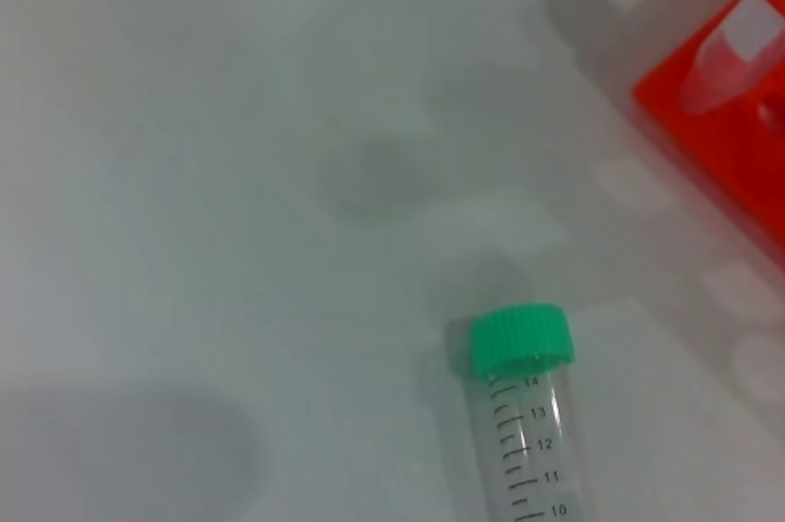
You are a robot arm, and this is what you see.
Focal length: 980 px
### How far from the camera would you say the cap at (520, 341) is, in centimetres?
19.0 centimetres

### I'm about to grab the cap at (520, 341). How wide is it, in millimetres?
14 millimetres

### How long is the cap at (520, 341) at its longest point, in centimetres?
1.9 centimetres

